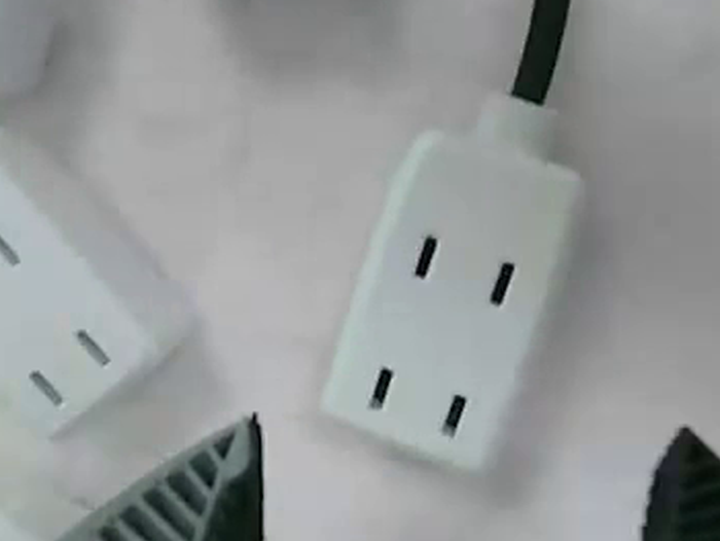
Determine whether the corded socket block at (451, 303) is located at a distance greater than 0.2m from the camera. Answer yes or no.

No.

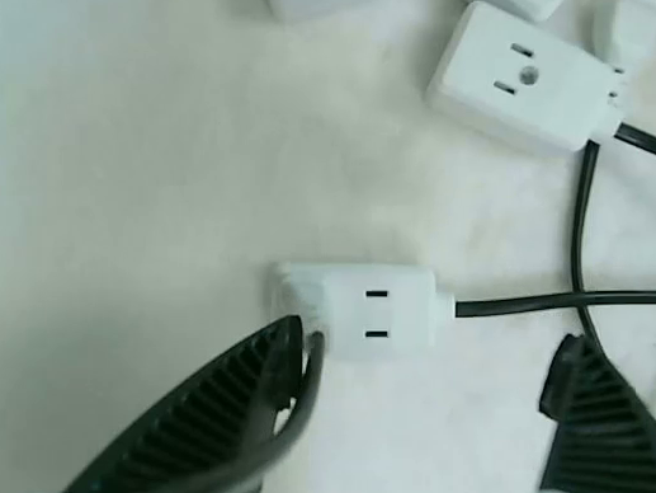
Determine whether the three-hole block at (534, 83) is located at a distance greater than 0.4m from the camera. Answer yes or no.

No.

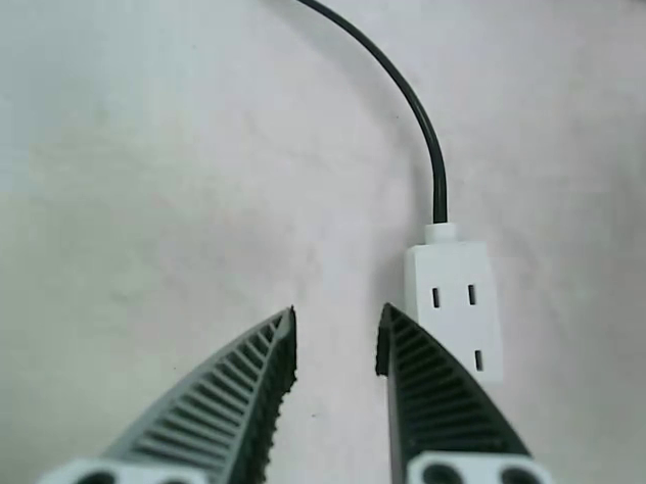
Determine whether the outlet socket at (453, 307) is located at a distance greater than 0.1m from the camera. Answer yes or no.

Yes.

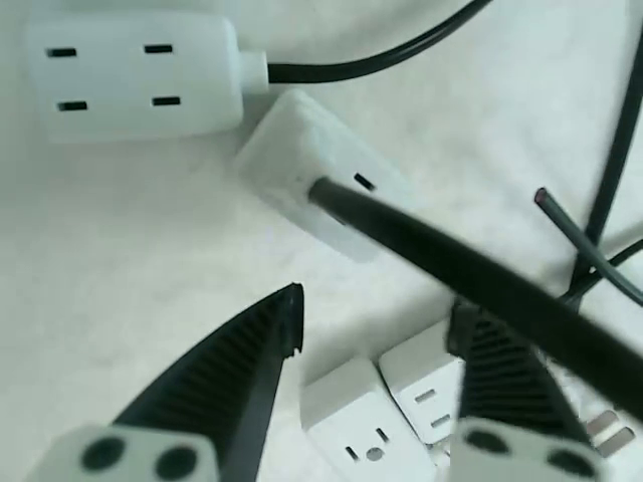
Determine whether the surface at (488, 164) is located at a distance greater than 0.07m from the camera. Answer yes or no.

Yes.

